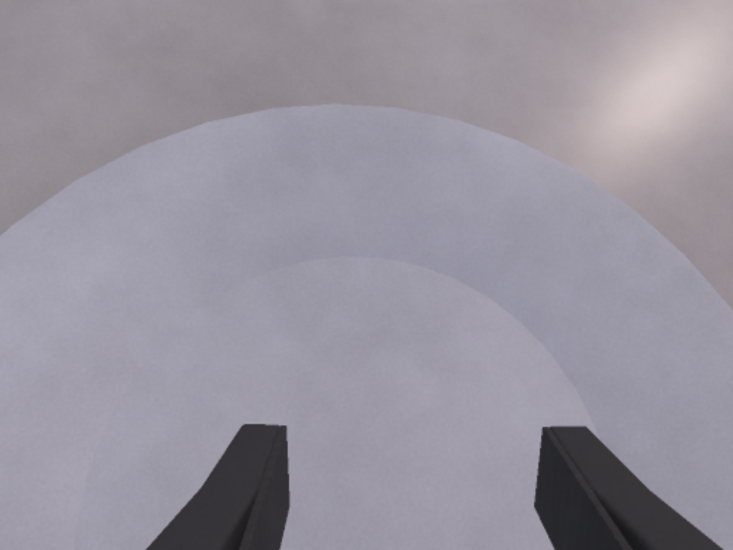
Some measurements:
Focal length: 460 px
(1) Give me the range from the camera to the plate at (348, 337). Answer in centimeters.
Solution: 13.9
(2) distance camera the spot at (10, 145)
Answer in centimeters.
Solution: 16.0
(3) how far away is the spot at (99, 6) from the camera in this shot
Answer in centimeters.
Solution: 18.9
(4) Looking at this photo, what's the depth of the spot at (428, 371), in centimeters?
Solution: 13.7
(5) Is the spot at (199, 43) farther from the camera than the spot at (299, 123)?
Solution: Yes.
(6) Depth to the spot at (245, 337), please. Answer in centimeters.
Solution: 13.6
